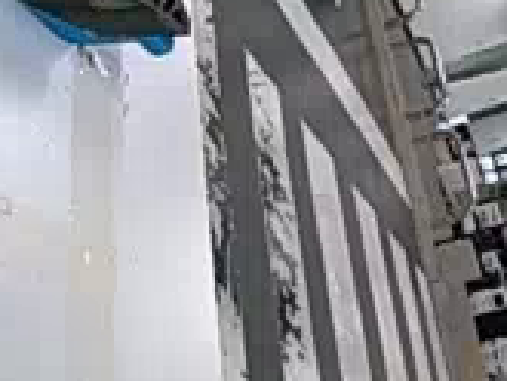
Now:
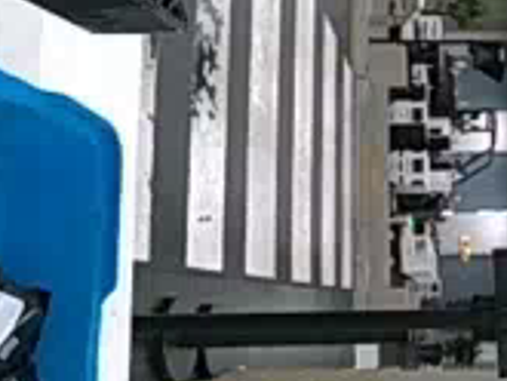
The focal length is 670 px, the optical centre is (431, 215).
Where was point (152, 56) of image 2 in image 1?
[236, 315]
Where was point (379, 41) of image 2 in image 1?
[444, 241]
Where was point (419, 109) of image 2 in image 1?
[499, 294]
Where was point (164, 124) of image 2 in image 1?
[257, 378]
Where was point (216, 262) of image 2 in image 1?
out of view
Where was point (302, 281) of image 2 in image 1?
out of view
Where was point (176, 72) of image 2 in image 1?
[261, 322]
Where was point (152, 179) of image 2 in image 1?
out of view
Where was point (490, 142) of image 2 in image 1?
out of view
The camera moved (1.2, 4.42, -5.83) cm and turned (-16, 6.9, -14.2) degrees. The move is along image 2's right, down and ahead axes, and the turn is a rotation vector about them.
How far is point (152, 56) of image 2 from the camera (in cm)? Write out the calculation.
In image 1: (236, 315)
Lens distortion: small
With the camera's turn undone = (236, 315) rotated by (16, -6.9, 14.2) degrees = (147, 64)
Parallax in y = 64 - 56 = 8 px, too small to triangulate
Depth ~ 236.1 cm
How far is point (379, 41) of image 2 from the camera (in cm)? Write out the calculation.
In image 1: (444, 241)
Lens distortion: small
With the camera's turn undone = (444, 241) rotated by (16, -6.9, 14.2) degrees = (379, 44)
Parallax in y = 44 - 41 = 3 px, too small to triangulate
Depth ~ 727.4 cm
